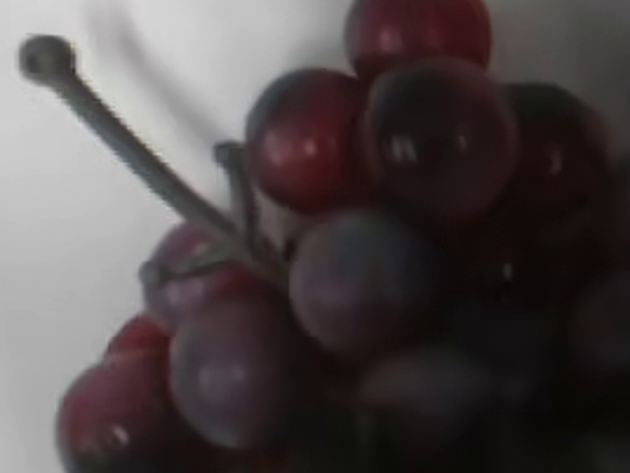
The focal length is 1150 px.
Input: Camera distance of the grape at (450,201), in centimetres? Return JSON.
Output: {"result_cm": 12.0}
Input: How far does the spot at (306,337) lie from the point of view of this shot, in centimetres? Return JSON.
Output: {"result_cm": 12.5}
Input: I'd like the distance from the camera to the spot at (403,281). (in centimetres) Return JSON.
Output: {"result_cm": 11.8}
